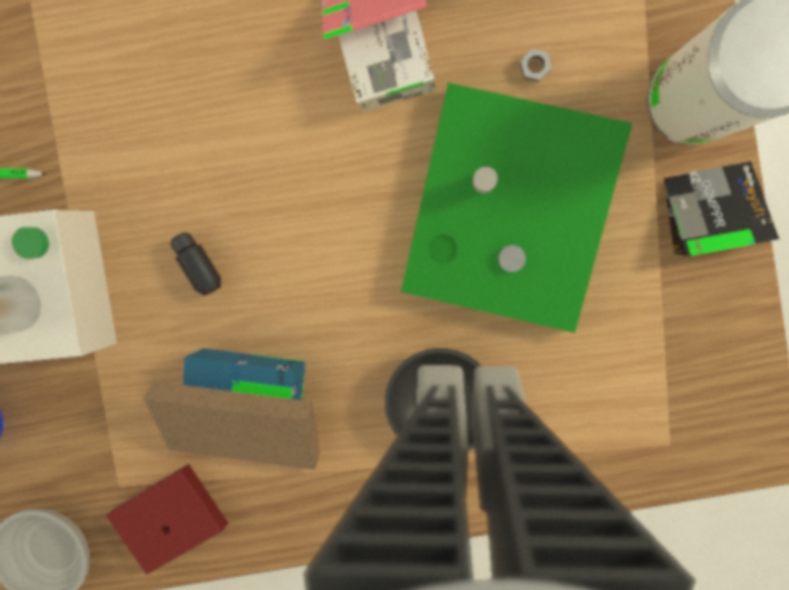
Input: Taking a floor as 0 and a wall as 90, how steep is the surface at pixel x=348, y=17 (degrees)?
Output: 48
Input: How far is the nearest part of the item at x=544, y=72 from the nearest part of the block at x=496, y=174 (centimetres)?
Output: 1.8
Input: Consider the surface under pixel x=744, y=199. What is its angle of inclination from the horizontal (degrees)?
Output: 26
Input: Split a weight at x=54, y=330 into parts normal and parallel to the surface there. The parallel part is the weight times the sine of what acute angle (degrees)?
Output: 0
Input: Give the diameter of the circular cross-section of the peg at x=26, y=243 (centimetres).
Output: 2.3
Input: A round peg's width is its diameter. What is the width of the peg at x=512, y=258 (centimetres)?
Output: 1.9
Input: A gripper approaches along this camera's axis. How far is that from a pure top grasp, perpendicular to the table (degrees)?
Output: 9
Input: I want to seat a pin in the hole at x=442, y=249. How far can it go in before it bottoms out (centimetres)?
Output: 0.4
